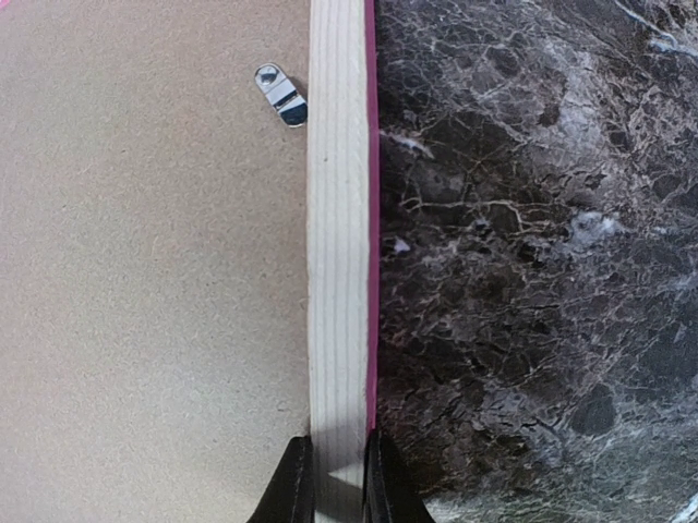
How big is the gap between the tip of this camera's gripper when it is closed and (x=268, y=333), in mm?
38

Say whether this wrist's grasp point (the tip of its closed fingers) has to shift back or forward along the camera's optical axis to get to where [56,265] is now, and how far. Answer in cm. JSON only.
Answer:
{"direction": "forward", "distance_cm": 2.1}

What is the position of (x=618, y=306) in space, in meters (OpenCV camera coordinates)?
(0.080, 0.013, 0.085)

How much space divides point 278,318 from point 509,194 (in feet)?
0.232

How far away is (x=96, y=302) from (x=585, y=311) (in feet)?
0.507

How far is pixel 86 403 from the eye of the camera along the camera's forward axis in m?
0.116

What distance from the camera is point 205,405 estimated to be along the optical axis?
0.104 m

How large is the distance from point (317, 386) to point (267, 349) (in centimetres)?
2.3

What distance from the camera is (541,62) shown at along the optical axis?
0.286 feet

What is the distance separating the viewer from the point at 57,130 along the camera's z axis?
11.3 centimetres

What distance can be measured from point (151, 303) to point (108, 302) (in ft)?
0.066

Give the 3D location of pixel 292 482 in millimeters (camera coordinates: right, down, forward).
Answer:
(-10, 46, 69)

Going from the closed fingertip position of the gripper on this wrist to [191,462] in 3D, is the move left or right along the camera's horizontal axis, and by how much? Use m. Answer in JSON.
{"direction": "left", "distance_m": 0.050}

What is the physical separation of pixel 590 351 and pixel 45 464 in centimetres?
23.5

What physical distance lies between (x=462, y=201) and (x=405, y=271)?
25 mm

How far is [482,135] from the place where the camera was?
93mm

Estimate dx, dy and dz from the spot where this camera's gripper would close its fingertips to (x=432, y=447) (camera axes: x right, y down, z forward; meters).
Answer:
(0.027, 0.003, 0.006)

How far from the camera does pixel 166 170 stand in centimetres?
10.3

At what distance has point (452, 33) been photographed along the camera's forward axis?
3.65 inches

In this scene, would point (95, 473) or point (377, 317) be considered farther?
point (95, 473)

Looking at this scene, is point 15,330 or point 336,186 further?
point 15,330

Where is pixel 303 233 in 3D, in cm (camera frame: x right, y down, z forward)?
(-0.9, -0.7, 9.6)

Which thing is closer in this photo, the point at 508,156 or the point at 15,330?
the point at 508,156

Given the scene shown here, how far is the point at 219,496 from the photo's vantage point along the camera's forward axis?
0.107m

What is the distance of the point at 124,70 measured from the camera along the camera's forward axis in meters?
0.105
